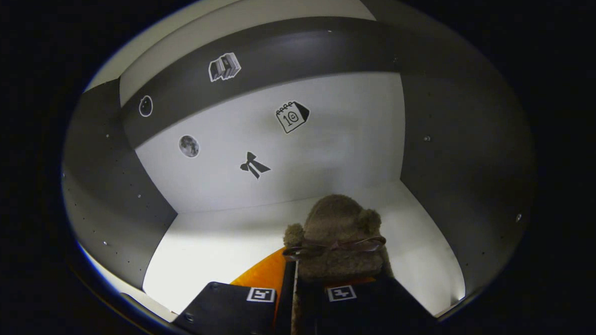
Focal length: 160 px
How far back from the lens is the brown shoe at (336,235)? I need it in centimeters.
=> 11.0 cm
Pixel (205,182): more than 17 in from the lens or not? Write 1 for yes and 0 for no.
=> 0
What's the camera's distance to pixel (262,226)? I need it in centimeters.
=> 23.4 cm
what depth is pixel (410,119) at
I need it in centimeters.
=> 17.6 cm
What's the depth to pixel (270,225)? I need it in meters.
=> 0.233 m
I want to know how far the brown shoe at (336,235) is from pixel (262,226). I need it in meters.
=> 0.158 m
